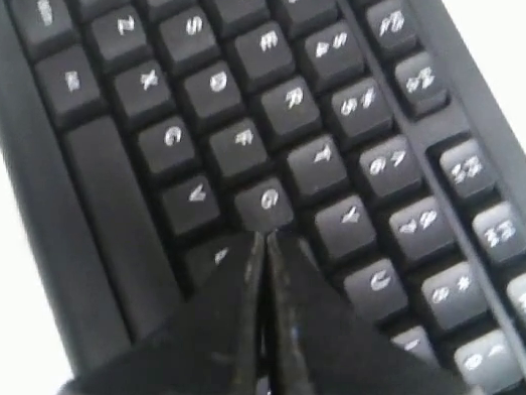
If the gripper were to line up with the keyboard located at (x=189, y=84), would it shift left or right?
left
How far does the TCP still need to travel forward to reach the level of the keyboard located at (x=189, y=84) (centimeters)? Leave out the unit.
4.6
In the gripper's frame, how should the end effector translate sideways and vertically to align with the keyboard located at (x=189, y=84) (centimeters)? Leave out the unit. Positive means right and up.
-2.2, 4.1
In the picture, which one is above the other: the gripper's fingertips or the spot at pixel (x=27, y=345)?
the gripper's fingertips
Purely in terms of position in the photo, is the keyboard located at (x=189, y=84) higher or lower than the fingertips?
higher
